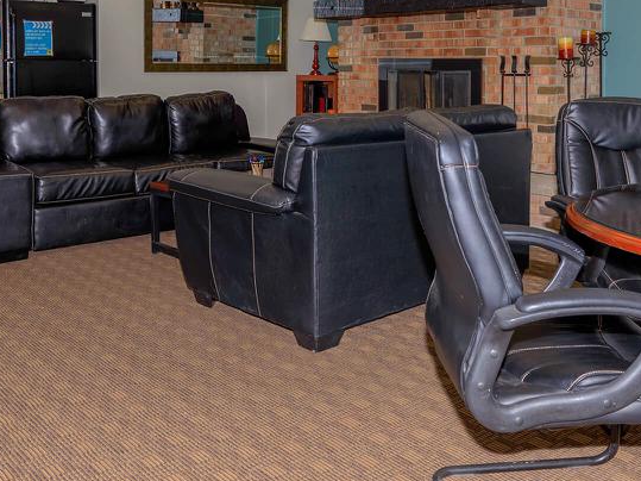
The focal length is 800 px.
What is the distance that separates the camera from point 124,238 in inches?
201

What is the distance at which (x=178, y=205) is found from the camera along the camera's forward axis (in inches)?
144

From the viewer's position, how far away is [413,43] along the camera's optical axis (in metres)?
6.28

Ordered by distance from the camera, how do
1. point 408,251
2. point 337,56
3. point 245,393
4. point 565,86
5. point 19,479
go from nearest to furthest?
point 19,479
point 245,393
point 408,251
point 565,86
point 337,56

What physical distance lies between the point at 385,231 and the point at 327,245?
0.31 metres

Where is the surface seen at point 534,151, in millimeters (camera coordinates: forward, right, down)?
(5638, 1509, -633)

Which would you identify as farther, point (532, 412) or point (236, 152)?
point (236, 152)

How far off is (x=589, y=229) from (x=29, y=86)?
537 centimetres

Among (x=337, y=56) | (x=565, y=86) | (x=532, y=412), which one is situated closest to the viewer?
(x=532, y=412)

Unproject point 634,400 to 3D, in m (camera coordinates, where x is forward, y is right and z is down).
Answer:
(1.62, 0.62, 0.31)

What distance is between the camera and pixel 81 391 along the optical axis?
280 cm

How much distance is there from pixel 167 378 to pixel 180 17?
511cm

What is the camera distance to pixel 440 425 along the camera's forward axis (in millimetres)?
2537

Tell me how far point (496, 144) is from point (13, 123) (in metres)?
3.08

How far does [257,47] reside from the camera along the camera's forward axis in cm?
799

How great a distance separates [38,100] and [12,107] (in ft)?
0.64

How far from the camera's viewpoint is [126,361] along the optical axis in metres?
3.07

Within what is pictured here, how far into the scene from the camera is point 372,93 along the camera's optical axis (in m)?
6.69

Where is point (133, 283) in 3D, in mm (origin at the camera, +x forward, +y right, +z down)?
(4105, -943, 210)

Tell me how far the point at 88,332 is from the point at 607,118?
7.32 ft

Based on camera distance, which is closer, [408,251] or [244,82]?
[408,251]

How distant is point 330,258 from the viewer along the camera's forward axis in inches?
121

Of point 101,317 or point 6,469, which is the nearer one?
point 6,469
